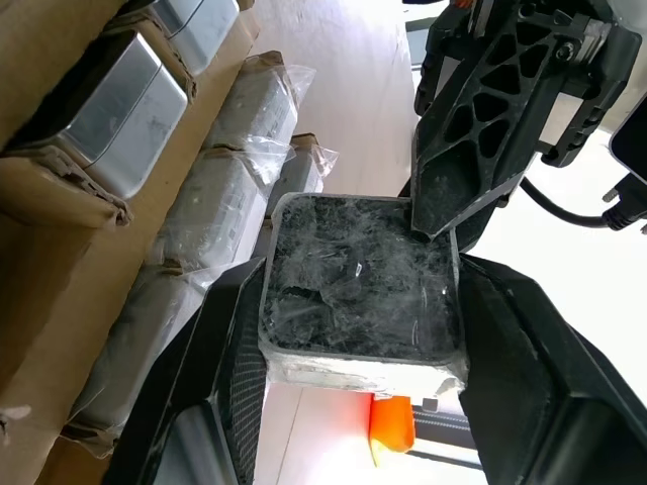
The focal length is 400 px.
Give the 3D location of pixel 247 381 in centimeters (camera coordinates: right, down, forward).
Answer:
(-1.3, 2.6, 7.3)

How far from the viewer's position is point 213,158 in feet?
0.422

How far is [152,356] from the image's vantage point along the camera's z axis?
93 millimetres

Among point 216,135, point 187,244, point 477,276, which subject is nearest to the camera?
point 477,276

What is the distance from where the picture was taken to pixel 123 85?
0.292ft

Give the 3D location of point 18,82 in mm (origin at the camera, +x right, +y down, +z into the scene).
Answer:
(-59, -31, 78)

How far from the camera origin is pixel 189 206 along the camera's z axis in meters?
0.116

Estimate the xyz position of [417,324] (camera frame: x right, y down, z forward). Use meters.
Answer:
(0.021, 0.018, 0.087)

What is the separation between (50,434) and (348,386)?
0.216ft

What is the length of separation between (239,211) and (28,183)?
0.050m

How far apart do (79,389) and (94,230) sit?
3.7cm

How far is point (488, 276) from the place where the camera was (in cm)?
8.3

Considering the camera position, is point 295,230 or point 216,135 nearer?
point 295,230

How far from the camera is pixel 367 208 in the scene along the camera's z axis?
103 mm

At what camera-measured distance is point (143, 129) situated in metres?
0.094

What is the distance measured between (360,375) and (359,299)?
1.7cm

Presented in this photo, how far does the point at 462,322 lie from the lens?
0.282 ft

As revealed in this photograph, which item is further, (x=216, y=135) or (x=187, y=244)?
(x=216, y=135)

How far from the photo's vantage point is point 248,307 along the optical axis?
0.081m

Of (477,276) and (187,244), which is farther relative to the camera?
(187,244)

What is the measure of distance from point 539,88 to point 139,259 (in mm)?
110

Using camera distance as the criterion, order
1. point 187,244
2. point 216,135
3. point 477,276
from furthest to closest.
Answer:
point 216,135 > point 187,244 > point 477,276

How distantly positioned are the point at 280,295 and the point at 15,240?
0.066 m
